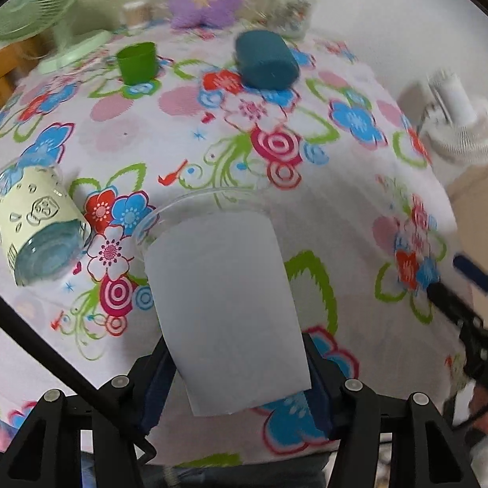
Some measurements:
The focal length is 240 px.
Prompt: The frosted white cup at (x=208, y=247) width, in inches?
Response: about 2.2 inches

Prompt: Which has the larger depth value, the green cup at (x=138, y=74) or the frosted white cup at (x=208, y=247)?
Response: the green cup

